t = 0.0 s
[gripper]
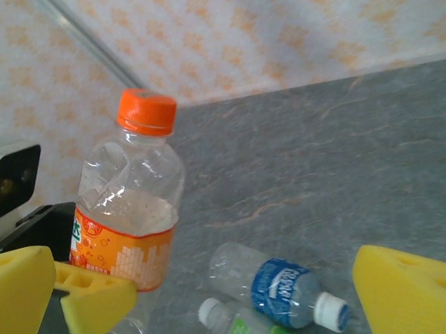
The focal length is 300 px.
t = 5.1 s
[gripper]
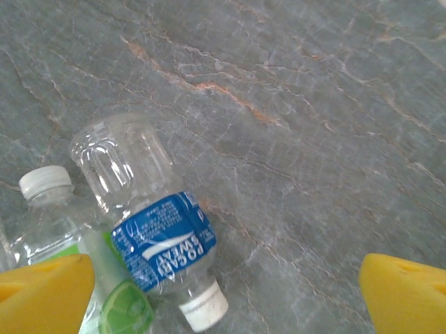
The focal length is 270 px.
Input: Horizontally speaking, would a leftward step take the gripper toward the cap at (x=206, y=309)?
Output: Yes.
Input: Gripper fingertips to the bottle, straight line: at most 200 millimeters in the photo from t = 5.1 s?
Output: Yes.
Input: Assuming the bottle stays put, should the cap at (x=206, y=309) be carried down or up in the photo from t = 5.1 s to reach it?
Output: Up.
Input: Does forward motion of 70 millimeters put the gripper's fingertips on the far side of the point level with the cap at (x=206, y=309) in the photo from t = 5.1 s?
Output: Yes.
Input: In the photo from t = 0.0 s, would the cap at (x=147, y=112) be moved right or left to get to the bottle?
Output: Right.
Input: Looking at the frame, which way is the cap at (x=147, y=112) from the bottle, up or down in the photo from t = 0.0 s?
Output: Up.
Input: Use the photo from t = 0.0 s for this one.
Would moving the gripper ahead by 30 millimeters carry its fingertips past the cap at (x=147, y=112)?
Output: No.
